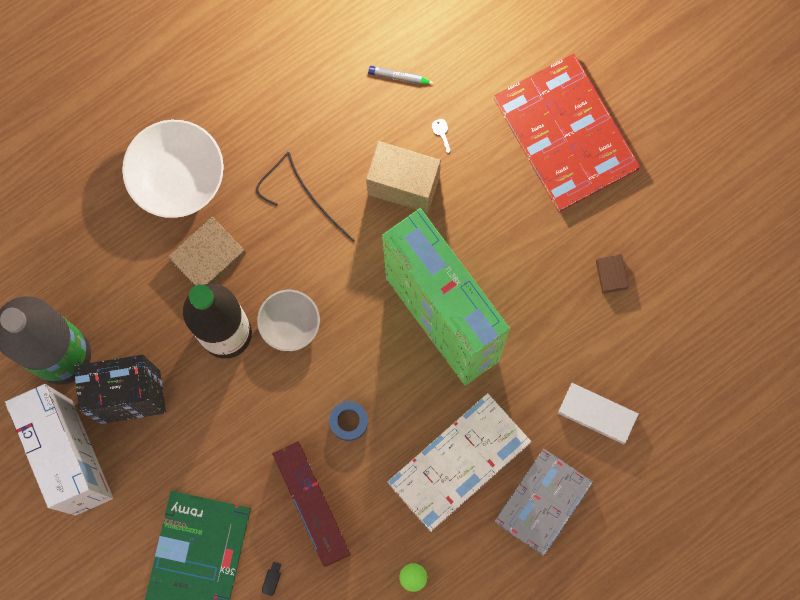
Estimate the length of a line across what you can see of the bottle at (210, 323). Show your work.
True size: about 7.2 cm
Opposite edges: (194, 335), (239, 305)
Size in the image = sqrt((239 - 194)^2 + (335 - 305)^2) = 54 px
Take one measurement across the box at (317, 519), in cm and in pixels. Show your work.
True size: about 17.7 cm
Opposite edges: (285, 447), (337, 561)
Size in the image = sqrt((337 - 285)^2 + (561 - 447)^2) = 125 px
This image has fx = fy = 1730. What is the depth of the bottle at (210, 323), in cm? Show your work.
Depth = focal length * true size / size in the image = 1730 * 7.2 / 54 = 230.7 cm
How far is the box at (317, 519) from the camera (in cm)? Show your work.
Depth = focal length * true size / size in the image = 1730 * 17.7 / 125 = 245.0 cm
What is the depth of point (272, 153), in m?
2.566
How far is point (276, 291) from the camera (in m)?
2.530
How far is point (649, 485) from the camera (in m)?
2.475
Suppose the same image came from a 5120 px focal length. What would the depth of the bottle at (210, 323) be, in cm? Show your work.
Depth = focal length * true size / size in the image = 5120 * 7.2 / 54 = 682.7 cm
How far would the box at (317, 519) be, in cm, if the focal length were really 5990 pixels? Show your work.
Depth = focal length * true size / size in the image = 5990 * 17.7 / 125 = 848.2 cm
